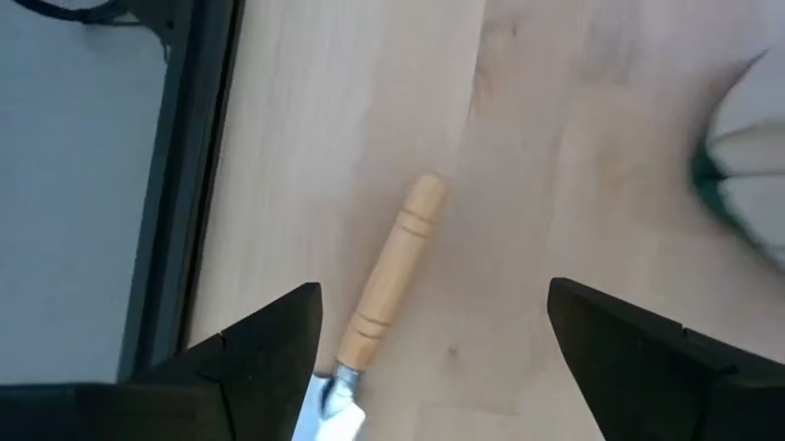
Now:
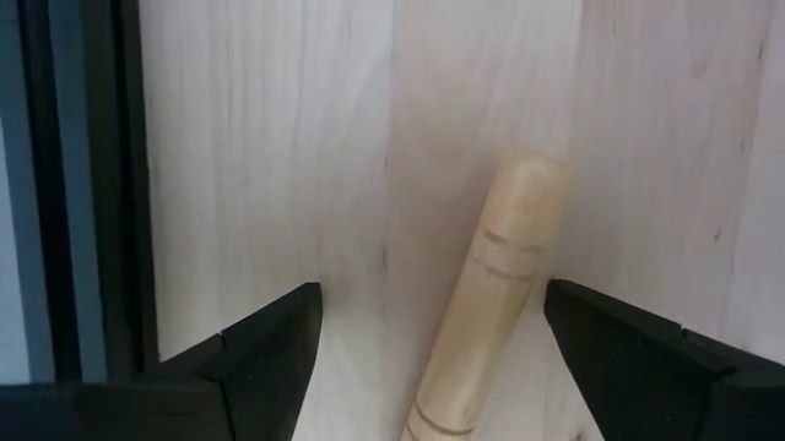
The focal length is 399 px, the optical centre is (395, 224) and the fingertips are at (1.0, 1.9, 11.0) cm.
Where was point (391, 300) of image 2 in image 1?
[347, 257]
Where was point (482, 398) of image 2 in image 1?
[398, 304]
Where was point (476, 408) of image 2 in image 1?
[392, 308]
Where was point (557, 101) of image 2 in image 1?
[452, 150]
